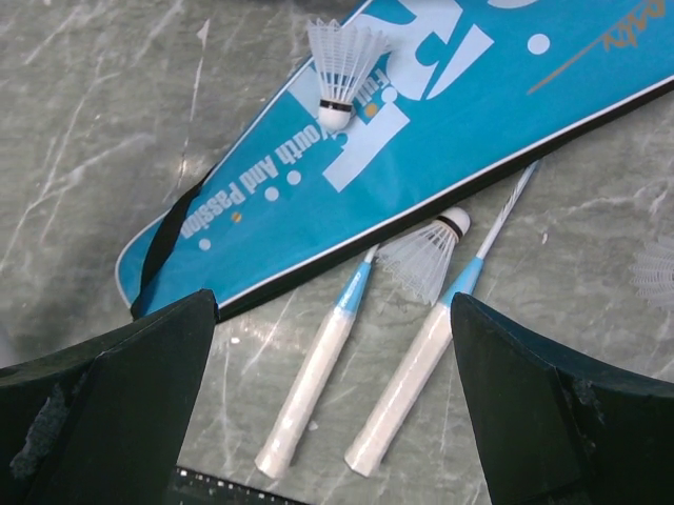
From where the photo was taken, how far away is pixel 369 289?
1.220 feet

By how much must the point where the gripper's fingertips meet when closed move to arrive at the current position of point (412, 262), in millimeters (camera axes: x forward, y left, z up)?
(165, -56, 9)

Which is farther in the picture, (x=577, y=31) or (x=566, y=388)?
(x=577, y=31)

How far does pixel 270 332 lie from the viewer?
0.386 metres

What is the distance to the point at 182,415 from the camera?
0.399 ft

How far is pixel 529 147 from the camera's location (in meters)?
0.314

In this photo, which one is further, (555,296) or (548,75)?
(555,296)

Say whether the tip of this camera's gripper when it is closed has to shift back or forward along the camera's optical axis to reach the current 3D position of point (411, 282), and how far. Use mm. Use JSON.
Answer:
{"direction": "forward", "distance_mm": 203}

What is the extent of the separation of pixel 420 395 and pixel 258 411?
0.497 ft

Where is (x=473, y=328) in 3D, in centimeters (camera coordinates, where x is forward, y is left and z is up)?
(12.1, -3.8, -2.3)

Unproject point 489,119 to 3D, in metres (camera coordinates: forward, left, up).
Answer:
(0.322, -0.112, 0.102)

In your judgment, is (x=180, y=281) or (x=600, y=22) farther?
(x=180, y=281)

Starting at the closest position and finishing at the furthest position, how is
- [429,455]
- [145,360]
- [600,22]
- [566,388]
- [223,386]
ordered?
[566,388] → [145,360] → [600,22] → [429,455] → [223,386]

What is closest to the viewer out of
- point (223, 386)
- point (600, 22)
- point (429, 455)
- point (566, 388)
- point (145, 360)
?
point (566, 388)

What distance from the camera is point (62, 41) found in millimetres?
418

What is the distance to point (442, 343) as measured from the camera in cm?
34.0

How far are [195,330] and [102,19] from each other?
42.8 cm

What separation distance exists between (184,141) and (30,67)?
192 mm

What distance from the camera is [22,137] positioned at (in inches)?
16.77

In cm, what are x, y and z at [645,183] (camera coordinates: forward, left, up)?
(33.7, -24.7, 5.5)

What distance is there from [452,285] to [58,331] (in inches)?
15.53

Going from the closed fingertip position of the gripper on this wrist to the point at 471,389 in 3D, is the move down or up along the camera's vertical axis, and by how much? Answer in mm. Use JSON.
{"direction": "down", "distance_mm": 24}

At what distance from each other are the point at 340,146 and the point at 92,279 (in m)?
0.284

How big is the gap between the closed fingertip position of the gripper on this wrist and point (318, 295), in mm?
232

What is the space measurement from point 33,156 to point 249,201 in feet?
0.824

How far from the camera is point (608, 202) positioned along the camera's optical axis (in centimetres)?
34.2

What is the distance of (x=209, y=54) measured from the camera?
15.54 inches
